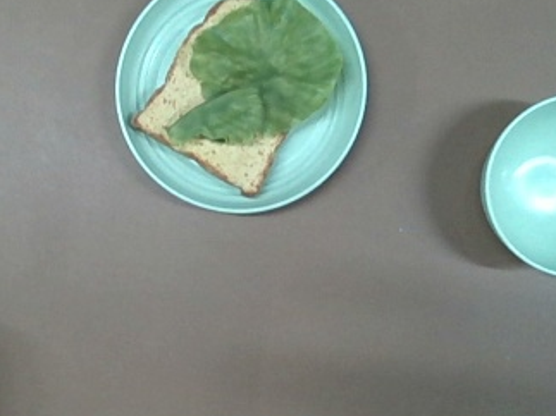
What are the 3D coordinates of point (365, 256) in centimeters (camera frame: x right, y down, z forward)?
(6.9, 4.0, 56.0)

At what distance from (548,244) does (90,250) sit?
36.5cm

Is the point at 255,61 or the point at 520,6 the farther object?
the point at 520,6

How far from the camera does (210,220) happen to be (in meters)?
0.552

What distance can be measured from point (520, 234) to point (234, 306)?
231mm

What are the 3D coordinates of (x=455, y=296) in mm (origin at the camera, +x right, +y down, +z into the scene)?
(141, 72, 564)

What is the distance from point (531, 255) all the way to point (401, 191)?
107mm

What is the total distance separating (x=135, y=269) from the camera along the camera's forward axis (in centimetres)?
54.8

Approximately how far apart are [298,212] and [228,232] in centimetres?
6.0

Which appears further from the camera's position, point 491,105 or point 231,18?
point 491,105

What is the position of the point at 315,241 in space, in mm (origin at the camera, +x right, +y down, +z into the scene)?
(29, 28, 558)

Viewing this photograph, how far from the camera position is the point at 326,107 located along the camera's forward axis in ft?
1.805

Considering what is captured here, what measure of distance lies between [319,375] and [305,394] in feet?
0.064

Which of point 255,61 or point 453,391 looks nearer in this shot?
point 255,61

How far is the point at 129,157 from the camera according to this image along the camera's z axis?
0.548 meters

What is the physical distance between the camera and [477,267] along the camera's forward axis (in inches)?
22.26

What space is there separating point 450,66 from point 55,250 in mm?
357

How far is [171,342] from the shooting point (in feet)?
1.804

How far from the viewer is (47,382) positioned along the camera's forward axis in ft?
1.783

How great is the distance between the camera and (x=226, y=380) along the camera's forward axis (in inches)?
21.76

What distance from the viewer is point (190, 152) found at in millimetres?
529
